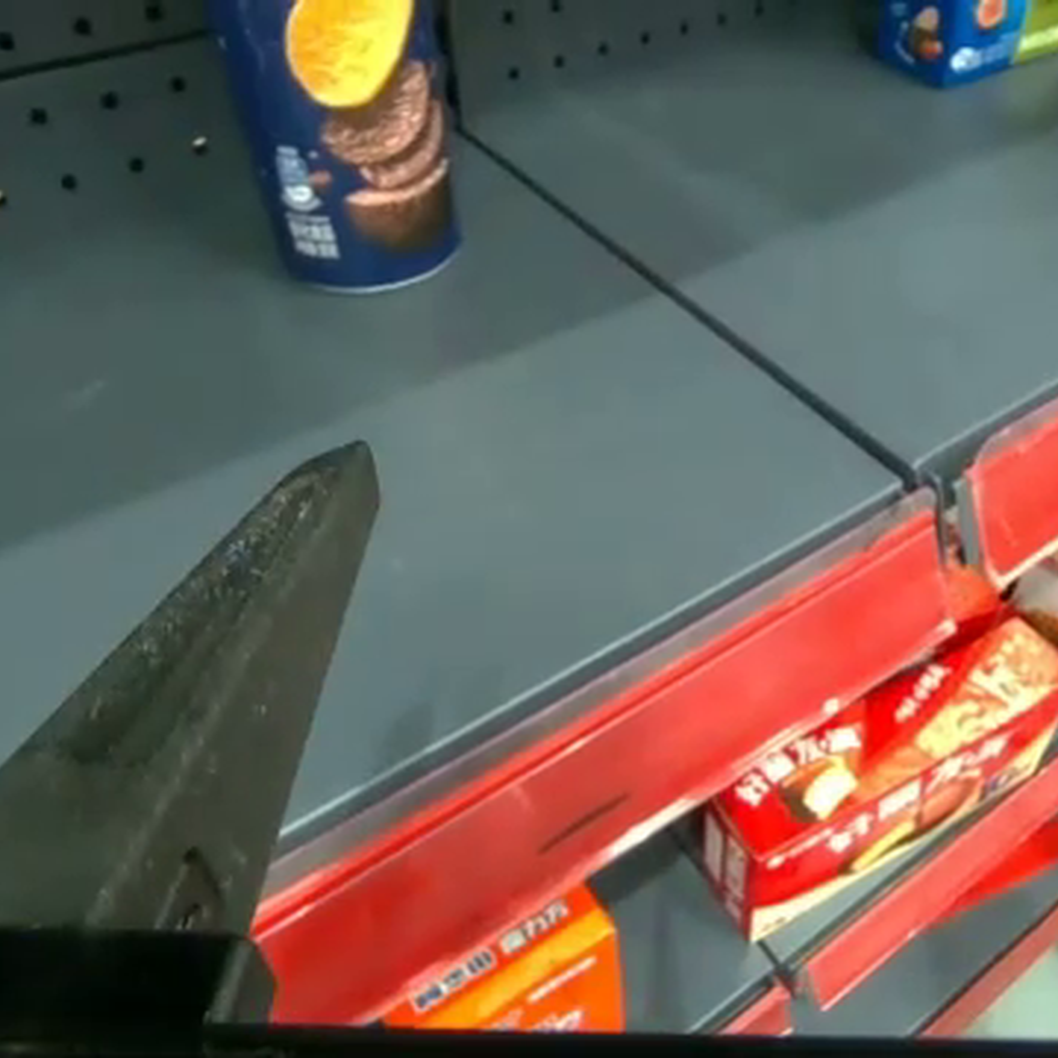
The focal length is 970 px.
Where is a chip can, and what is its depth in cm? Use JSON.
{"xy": [348, 133], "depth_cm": 27.9}
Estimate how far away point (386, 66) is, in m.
0.274
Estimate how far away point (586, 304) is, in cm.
30.9
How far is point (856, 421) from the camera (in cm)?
27.6
